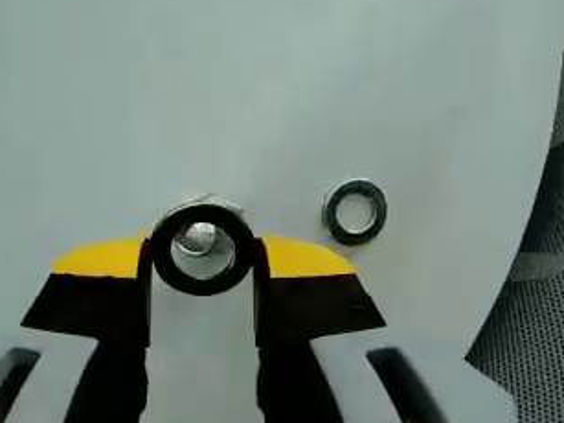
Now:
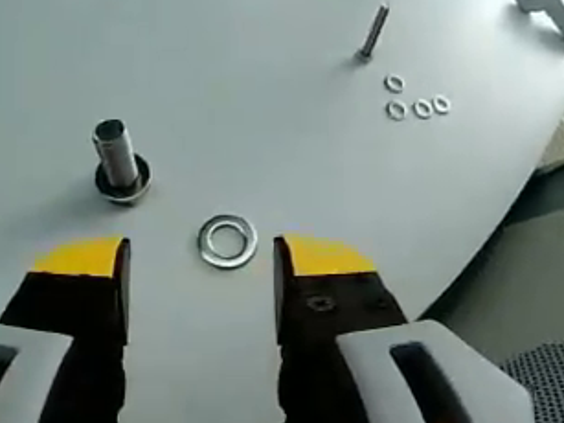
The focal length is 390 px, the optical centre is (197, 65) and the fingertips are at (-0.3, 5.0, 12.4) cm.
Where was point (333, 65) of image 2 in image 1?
out of view
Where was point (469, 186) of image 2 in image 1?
[525, 7]
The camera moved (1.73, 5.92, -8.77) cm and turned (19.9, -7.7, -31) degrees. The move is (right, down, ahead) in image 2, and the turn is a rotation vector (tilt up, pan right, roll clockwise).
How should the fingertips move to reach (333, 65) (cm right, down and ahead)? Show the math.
In image 1: out of view, so can't triangulate
Estimated depth ≈ 32.5 cm
Right of the camera ≈ 11.8 cm
Down from the camera ≈ -0.1 cm
Offset = (right, down, depth) - fingertips = (11.8, -0.1, 32.5) - (-0.3, 5.0, 12.4) = (12.1, -5.1, 20.1) cm
Between the fingers? no
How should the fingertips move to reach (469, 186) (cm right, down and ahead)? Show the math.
In image 1: (525, 7)
Lens distortion: too large to triangulate
Estimated depth ≈ 23.9 cm
Right of the camera ≈ 21.2 cm
Down from the camera ≈ 9.4 cm
Offset = (right, down, depth) - fingertips = (21.2, 9.4, 23.9) - (-0.3, 5.0, 12.4) = (21.5, 4.4, 11.5) cm
Between the fingers? no
